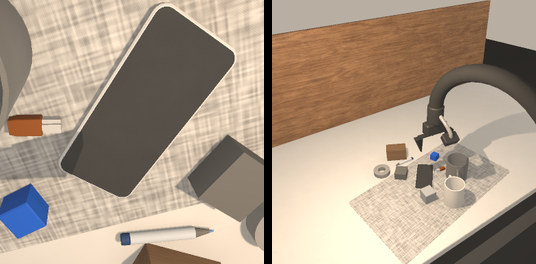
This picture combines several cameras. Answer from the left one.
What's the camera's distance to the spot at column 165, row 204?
12.0 inches
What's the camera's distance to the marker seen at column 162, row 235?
12.2 inches
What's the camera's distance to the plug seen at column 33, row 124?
9.4 inches
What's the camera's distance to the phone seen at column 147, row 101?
9.8 inches
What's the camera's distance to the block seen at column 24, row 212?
9.9 inches
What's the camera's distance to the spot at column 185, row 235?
12.3 inches
